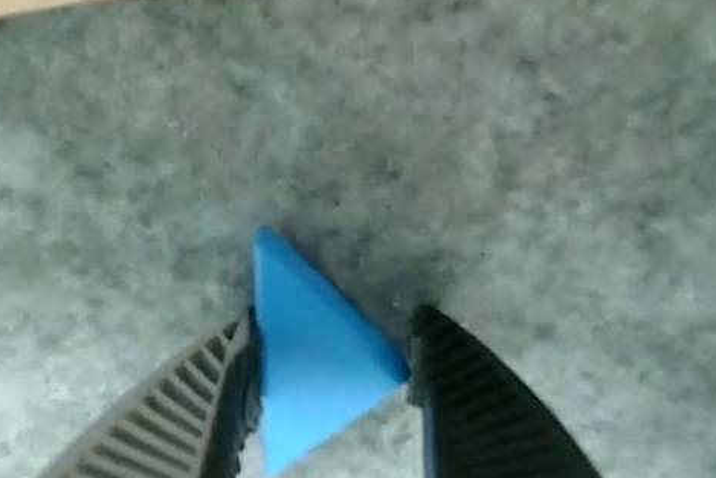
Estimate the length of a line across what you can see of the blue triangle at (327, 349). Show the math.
True span ≈ 2.2 cm
Opposite edges: (262, 353), (395, 346)
Apparent span = √((395 - 262)² + (353 - 346)²) = 133 px
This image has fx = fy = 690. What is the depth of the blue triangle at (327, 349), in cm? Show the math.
Depth = focal length × true span / apparent span = 690 × 2.2 / 133 = 11.4 cm
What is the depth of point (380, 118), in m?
0.099
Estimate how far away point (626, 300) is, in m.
0.112
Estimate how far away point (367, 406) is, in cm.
11.2
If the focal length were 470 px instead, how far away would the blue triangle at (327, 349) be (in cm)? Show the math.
Depth = focal length × true span / apparent span = 470 × 2.2 / 133 = 7.8 cm
